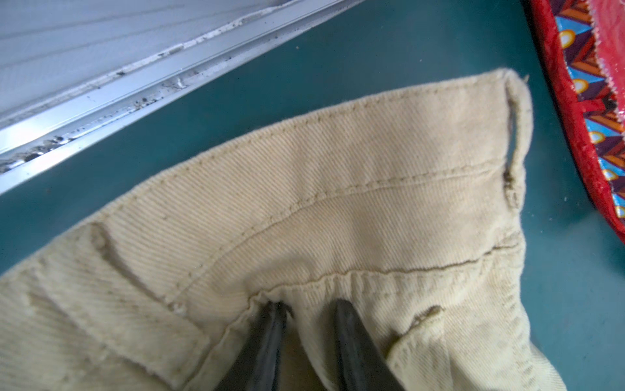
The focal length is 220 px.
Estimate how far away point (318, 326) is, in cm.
8.3
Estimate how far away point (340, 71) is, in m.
0.106
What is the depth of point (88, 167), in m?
0.080
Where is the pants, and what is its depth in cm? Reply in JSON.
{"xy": [338, 202], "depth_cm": 8.6}
